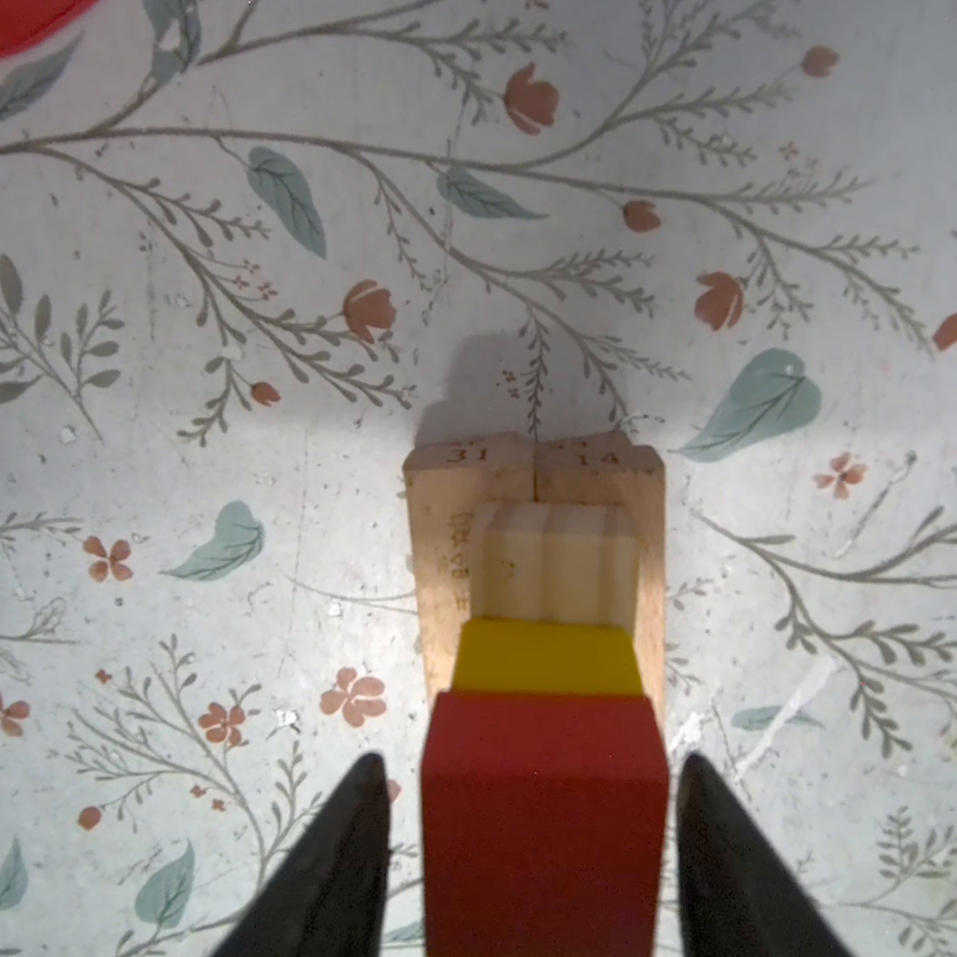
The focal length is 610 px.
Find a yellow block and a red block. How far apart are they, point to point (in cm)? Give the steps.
Yellow block: at (521, 658), depth: about 9.4 cm
Red block: at (544, 772), depth: about 7.4 cm
Difference in the image plane: about 0.7 cm
Depth difference = 9.4 - 7.4 = 2.0 cm
Total distance = sqrt(difference in the image plane^2 + depth difference^2) = sqrt(0.7^2 + 2.0^2) = 2.1 cm
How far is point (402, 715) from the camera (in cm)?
16.2
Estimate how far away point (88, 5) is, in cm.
12.1
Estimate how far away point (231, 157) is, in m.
0.129
